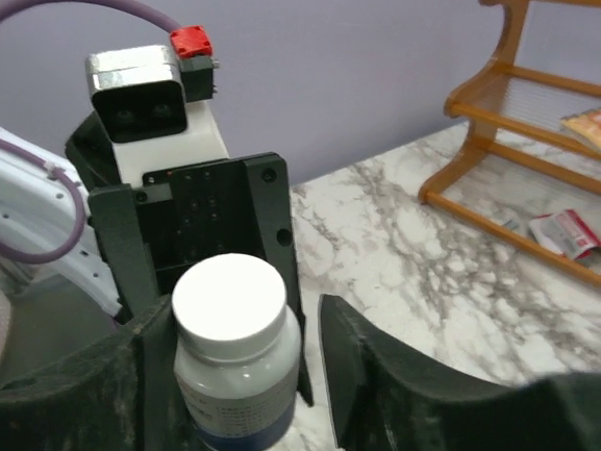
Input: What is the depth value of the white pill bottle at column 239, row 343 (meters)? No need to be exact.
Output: 0.13 meters, roughly.
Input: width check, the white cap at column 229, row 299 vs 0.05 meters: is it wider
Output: No
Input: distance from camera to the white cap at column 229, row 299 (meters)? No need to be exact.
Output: It's about 0.14 meters away.
